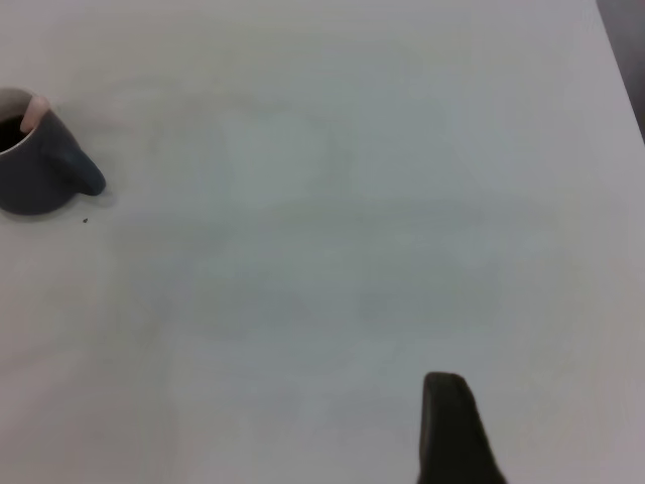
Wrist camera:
[request] Teleop here, how wide is the handle at pixel (68, 160) so I can set the jaws (inches)? Roughly is fine.
[reply] Roughly 1 in.
[request] Estimate the actual length of the handle at pixel (68, 160). Give it in inches. Roughly is fine.
[reply] Roughly 2 in.
[request] How far from the camera would you say the coffee at pixel (14, 135) is (inches)? Roughly is fine.
[reply] Roughly 19 in.
